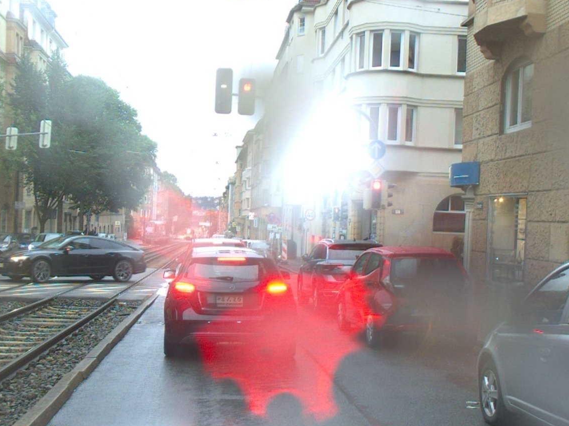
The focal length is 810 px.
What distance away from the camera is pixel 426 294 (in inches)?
468

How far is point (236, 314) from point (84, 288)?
43.0 feet

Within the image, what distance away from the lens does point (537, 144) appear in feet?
58.1

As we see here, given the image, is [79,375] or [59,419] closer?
[59,419]

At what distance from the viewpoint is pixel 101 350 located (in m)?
10.3

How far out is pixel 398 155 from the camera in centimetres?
3720

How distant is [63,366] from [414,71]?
3055 cm

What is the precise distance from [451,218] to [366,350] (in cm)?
3201

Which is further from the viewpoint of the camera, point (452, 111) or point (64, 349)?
point (452, 111)

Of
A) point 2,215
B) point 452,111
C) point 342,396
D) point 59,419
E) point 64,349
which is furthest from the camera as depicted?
point 2,215

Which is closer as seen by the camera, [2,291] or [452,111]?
[2,291]

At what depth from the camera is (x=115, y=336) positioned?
11837mm

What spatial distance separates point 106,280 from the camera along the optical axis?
26.6m

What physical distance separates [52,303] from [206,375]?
973 cm

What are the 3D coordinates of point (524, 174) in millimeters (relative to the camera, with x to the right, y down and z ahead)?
(5320, -809, 18380)

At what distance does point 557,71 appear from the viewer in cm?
1681

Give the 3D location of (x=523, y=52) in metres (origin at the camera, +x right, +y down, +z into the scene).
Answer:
(5.38, -3.46, 18.76)

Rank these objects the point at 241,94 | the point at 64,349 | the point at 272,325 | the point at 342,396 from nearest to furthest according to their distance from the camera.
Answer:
the point at 342,396 < the point at 272,325 < the point at 64,349 < the point at 241,94

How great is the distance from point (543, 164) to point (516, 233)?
5.25 m

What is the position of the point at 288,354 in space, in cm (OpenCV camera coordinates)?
(6, 175, 1043)

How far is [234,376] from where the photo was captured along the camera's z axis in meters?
10.3

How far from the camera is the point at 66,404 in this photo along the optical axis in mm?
7272

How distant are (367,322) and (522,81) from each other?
907 cm
